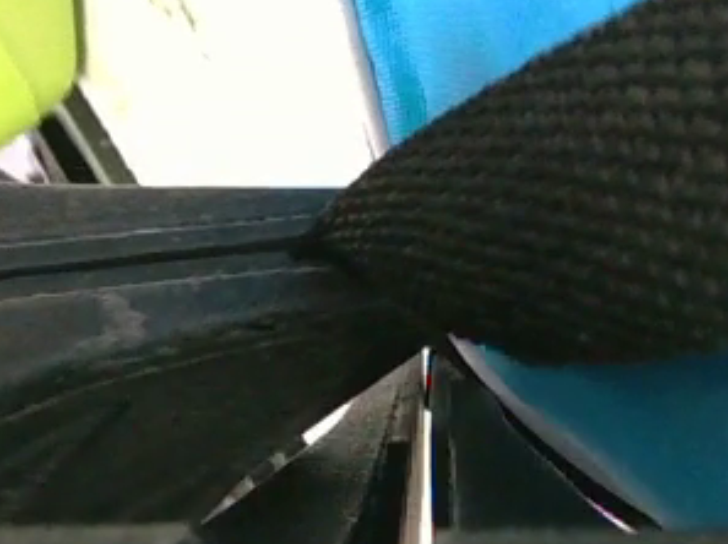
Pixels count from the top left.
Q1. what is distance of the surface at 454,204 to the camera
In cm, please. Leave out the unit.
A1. 8

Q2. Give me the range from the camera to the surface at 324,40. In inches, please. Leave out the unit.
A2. 7

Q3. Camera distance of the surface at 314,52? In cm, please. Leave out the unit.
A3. 18

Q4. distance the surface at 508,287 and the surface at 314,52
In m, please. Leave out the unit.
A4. 0.11

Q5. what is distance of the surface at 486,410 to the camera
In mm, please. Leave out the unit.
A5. 111

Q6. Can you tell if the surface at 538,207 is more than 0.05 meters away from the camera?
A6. Yes

